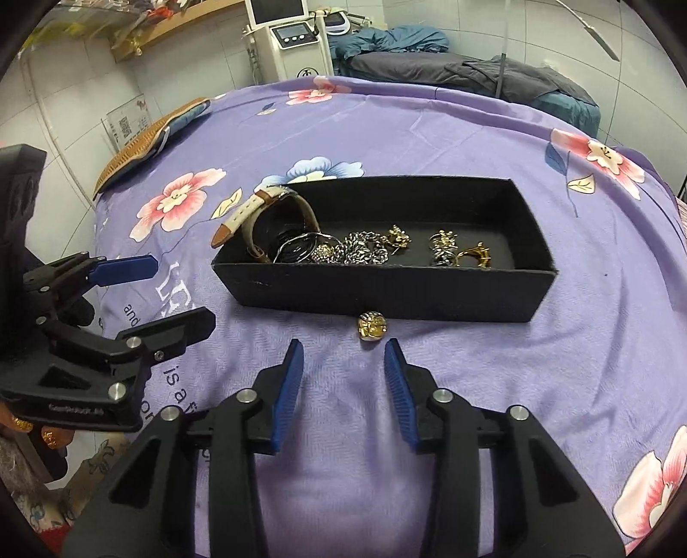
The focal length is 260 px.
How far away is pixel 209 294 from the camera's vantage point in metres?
0.189

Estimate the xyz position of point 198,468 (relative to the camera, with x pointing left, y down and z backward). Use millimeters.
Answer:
(82, 109, -104)

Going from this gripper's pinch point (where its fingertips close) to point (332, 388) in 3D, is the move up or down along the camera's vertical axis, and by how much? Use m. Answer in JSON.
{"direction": "down", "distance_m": 0.022}

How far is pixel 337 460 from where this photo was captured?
0.334 feet

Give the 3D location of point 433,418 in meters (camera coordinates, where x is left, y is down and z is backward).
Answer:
(-0.028, 0.043, -0.069)

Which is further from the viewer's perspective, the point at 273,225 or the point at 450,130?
the point at 450,130

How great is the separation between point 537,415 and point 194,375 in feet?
0.662

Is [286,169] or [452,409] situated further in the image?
[286,169]

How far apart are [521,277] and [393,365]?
73 mm

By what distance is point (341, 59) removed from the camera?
1.316 metres

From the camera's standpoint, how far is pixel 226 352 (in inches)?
6.16

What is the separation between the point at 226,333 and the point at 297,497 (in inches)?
4.56

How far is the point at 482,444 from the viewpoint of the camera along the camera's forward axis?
0.062m

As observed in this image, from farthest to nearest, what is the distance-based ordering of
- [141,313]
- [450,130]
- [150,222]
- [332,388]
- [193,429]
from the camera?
[450,130] → [150,222] → [141,313] → [332,388] → [193,429]

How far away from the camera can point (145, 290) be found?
0.691 ft

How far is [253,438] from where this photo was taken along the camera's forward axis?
2.47 inches

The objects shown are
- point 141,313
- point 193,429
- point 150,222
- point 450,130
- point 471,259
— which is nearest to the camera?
point 193,429

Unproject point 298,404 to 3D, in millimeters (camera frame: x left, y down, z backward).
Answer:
(24, 67, -127)

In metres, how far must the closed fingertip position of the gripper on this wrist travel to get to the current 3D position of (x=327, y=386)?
0.023

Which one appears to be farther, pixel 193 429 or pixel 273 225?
pixel 273 225

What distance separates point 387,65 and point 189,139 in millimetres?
1103

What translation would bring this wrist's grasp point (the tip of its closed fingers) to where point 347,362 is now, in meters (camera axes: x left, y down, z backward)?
(-0.002, 0.009, -0.010)

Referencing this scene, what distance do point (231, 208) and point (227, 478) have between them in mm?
278

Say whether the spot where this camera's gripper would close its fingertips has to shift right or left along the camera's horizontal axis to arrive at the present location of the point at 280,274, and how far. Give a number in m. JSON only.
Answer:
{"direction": "left", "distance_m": 0.035}

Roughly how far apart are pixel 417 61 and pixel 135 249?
1.295 m

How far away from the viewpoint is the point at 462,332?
0.435 ft

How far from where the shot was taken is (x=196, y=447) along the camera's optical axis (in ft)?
0.207
